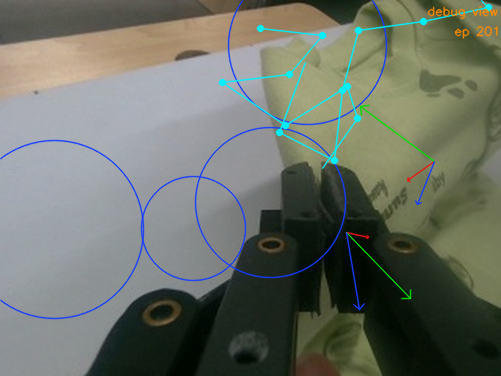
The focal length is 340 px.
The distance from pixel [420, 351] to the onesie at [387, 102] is 0.14 m.
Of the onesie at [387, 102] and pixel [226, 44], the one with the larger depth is pixel [226, 44].
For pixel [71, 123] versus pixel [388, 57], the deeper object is pixel [71, 123].
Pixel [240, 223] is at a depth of 0.21 m.
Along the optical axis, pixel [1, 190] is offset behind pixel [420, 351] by 0.15 m.
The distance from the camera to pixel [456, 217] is 0.24 m.
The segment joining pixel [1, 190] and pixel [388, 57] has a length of 0.23 m.
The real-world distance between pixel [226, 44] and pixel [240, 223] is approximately 0.26 m.
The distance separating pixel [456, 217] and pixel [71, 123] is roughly 0.28 m.
